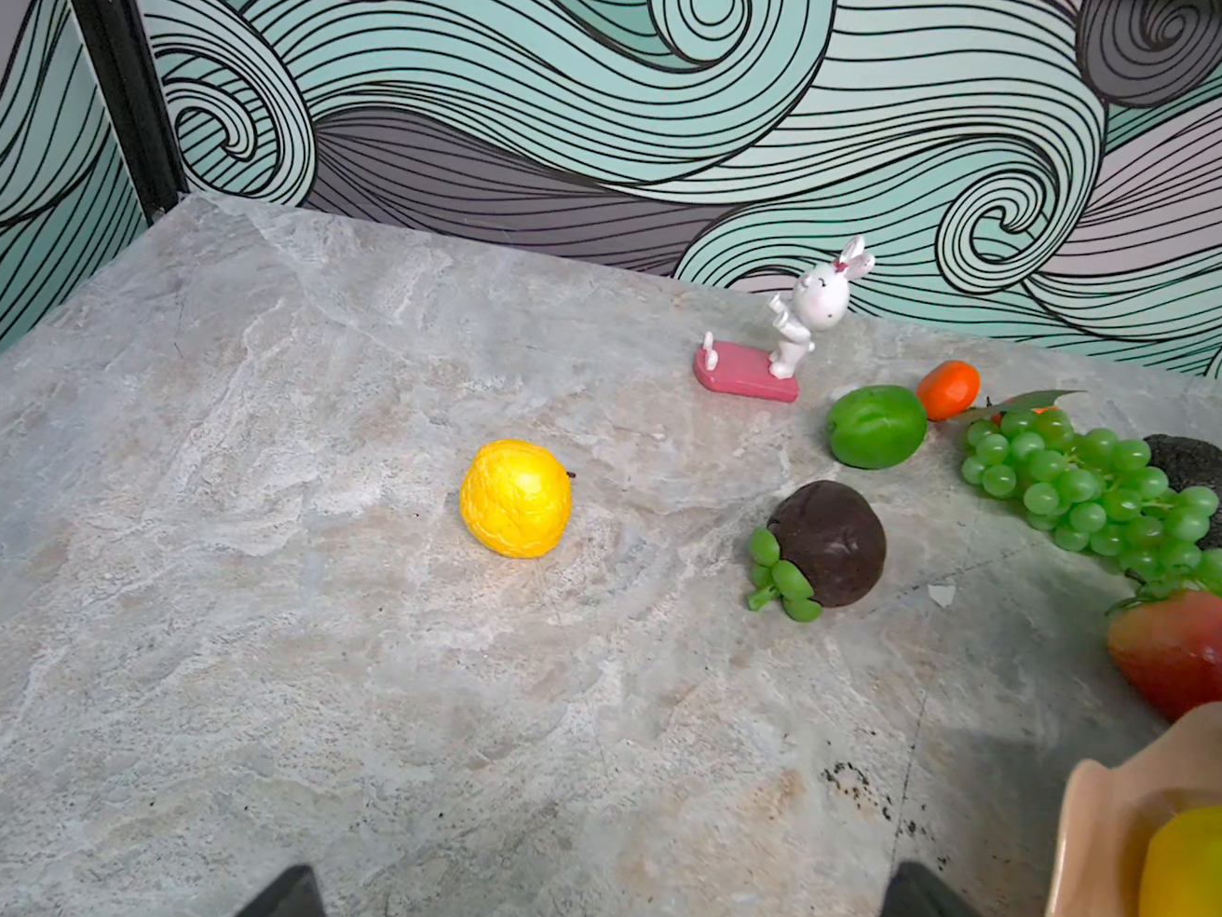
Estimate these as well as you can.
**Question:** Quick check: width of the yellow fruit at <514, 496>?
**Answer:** Around 54 mm, I'd say.

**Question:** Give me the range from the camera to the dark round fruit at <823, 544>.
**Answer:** Close to 300 mm.

